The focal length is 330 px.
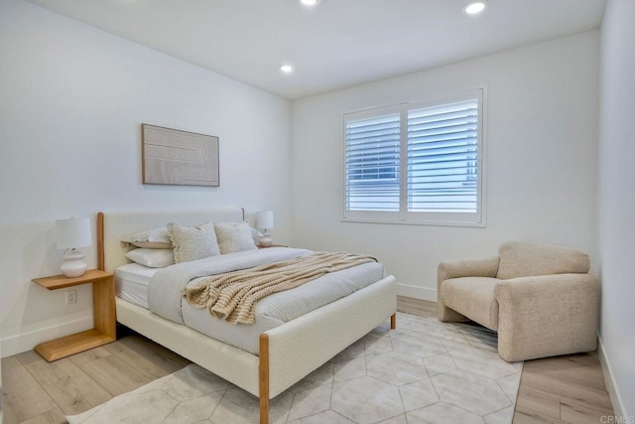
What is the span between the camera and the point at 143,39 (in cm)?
313

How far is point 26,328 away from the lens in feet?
8.59

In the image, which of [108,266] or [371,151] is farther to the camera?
[371,151]

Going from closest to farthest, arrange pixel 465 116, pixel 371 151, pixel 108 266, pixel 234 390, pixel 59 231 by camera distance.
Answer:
pixel 234 390
pixel 59 231
pixel 108 266
pixel 465 116
pixel 371 151

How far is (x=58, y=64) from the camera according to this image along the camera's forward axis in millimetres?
2725

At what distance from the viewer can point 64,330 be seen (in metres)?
2.82

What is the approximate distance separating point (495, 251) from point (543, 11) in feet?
7.08

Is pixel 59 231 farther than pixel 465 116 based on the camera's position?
No

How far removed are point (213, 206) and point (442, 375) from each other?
2917mm

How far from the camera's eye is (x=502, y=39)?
10.1 ft

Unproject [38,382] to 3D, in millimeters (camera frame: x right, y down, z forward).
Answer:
(-1826, 1116, 2188)

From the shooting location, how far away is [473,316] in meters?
2.74

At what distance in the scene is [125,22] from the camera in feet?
9.30

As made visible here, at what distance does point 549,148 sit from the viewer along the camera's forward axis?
3.15 metres

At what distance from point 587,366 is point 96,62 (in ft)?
15.0

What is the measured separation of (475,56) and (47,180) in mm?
4105

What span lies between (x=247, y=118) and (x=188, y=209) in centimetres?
146

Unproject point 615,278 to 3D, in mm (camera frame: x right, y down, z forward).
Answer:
(1755, 391, 1970)

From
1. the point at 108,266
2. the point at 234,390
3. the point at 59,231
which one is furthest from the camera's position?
the point at 108,266

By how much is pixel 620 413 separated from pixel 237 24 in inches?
143

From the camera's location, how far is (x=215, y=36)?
3.05 meters

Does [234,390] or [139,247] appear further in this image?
[139,247]

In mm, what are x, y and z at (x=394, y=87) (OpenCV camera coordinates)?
(933, -1504, 4059)
